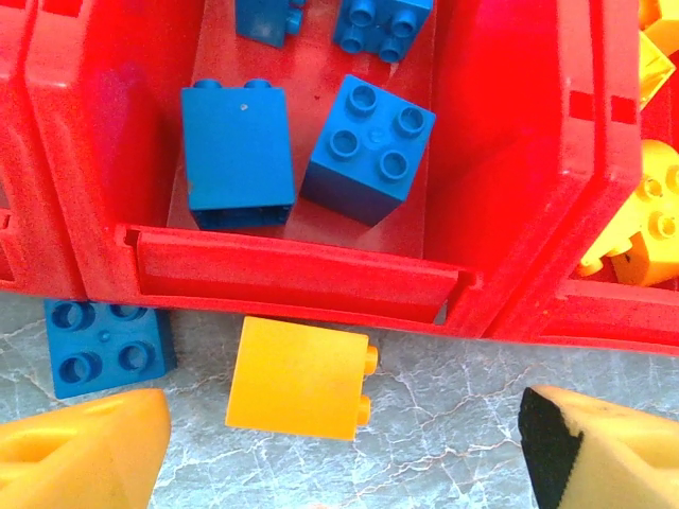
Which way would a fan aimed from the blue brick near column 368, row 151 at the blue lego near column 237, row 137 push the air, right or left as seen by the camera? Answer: left
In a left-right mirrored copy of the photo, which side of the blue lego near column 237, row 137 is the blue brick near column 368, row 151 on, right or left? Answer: left
